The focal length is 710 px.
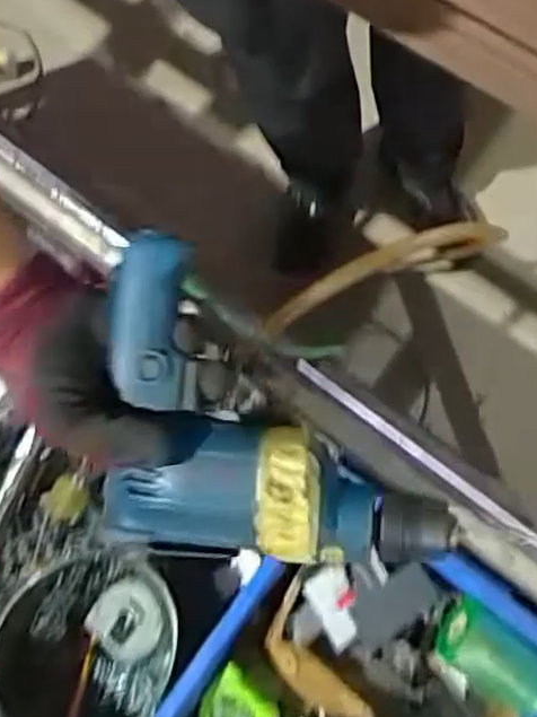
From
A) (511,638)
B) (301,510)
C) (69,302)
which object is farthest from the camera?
(511,638)

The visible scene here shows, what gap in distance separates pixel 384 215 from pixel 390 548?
3.177 ft

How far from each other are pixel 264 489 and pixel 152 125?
1.249 m

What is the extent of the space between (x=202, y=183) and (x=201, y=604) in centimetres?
96.5

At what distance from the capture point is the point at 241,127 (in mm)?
1398

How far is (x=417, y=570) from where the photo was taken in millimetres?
651

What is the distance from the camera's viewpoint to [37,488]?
0.762 meters

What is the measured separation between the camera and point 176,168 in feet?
4.904

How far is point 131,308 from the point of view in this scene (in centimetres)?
44.3

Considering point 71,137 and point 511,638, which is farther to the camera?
point 71,137

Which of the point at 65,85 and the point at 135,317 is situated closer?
the point at 135,317

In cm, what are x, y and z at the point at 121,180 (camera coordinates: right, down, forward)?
(-29.4, -36.5, 146.3)

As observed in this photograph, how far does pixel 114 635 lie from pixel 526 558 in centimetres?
36.5

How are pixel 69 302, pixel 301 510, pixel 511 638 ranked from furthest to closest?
pixel 511 638 > pixel 69 302 > pixel 301 510

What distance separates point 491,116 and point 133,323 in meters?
0.919

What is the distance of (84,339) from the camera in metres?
0.440

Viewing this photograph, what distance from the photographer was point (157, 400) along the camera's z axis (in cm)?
43.4

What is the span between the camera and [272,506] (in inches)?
15.95

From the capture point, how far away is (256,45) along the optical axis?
2.205ft

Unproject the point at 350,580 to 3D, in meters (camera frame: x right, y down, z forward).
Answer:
(0.073, 0.185, 0.643)

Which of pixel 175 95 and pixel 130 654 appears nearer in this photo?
pixel 130 654

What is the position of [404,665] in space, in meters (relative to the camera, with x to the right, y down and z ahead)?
(0.116, 0.250, 0.630)

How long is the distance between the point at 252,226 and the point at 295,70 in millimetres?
776
